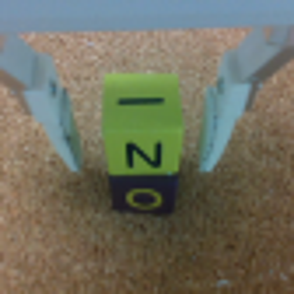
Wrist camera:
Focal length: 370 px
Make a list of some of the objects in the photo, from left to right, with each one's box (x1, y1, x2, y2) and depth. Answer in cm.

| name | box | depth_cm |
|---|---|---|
| green letter block | [102, 74, 182, 175] | 15.4 |
| dark purple block | [108, 175, 178, 214] | 19.1 |

